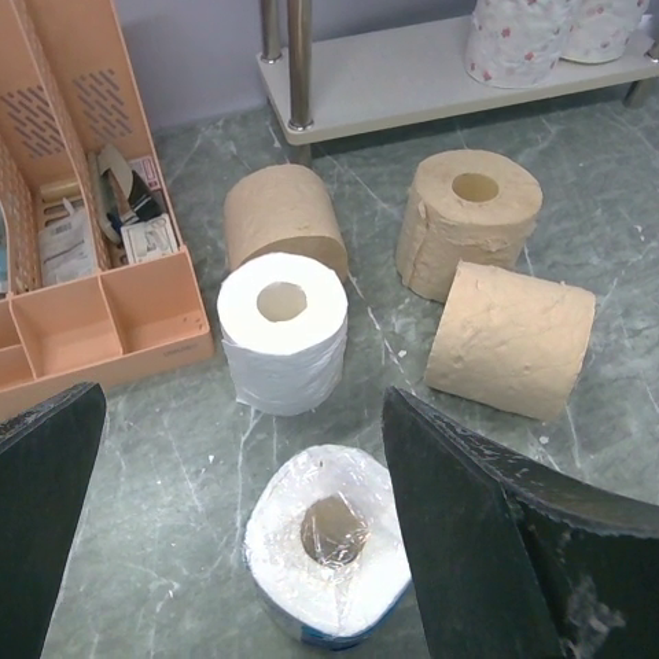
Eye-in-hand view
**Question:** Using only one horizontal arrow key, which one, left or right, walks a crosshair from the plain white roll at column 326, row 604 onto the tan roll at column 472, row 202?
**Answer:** Right

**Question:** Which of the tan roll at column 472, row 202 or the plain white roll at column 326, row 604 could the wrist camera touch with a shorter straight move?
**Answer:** The plain white roll

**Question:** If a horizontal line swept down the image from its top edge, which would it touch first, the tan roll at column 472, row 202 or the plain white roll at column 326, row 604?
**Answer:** The tan roll

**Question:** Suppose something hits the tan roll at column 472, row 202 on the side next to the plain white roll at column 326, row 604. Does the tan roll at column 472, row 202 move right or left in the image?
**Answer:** Right

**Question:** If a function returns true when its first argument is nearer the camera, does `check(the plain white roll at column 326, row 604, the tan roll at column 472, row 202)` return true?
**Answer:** Yes

